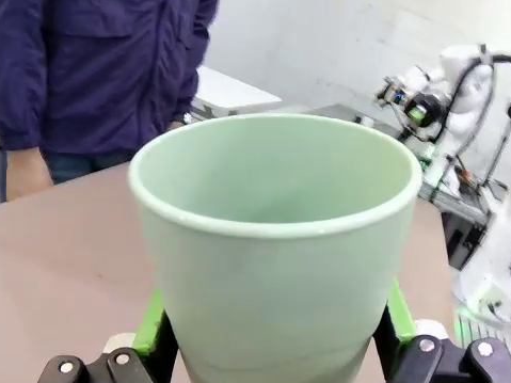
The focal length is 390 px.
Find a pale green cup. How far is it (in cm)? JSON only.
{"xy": [301, 308], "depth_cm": 8.4}
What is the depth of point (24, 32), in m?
0.472
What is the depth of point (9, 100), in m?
0.489
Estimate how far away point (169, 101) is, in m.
0.743
